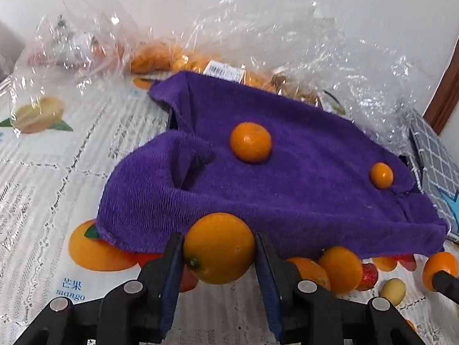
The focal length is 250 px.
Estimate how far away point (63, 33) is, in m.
0.227
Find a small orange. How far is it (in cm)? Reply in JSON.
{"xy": [251, 143], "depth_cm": 22.5}
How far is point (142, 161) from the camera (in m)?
0.152
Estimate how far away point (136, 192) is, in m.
0.141
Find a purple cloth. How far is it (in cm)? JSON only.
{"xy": [312, 197], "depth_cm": 23.1}
